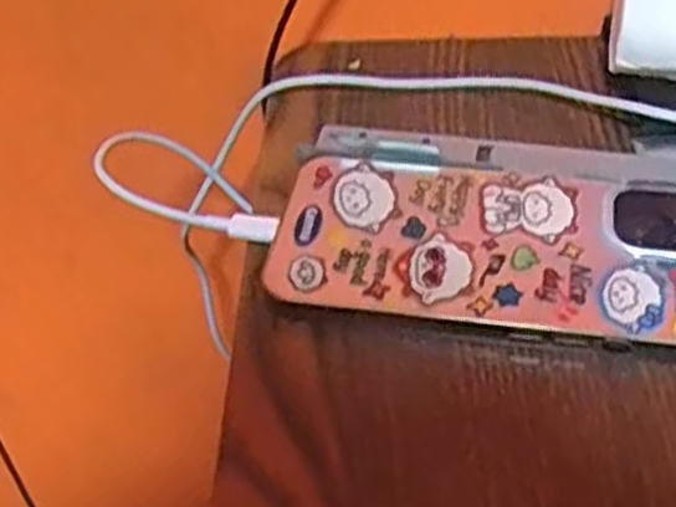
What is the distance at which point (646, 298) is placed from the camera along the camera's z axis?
294 millimetres

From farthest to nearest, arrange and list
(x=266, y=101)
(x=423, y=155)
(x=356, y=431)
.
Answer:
(x=266, y=101) > (x=423, y=155) > (x=356, y=431)

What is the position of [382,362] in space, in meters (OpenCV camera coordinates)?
(0.013, 0.033, 0.293)

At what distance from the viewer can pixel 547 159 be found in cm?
34.3

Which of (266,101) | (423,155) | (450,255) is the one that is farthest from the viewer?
(266,101)

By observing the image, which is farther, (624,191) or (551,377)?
(624,191)

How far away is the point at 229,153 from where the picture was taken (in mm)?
404

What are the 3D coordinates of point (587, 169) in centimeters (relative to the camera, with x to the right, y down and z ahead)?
(8.8, -3.0, 33.8)

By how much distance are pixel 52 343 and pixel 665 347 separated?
1.247 feet

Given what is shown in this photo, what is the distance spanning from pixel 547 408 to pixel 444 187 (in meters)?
0.089

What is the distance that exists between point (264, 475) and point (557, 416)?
8.6cm

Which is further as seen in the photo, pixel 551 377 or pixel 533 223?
pixel 533 223

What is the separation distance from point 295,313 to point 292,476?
0.058m

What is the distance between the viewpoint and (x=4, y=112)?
1.231 feet

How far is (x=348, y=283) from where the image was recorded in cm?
30.4

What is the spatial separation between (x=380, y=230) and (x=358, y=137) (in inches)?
2.01

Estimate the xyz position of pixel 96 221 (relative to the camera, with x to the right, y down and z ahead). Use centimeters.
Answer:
(-12.3, -1.6, 49.4)

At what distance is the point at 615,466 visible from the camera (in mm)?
267

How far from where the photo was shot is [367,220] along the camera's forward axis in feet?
1.055

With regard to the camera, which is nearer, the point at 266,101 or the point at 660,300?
the point at 660,300

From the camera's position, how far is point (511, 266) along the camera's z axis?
1.003 feet

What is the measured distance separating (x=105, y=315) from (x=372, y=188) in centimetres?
27.8

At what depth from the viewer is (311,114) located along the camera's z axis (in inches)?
14.73
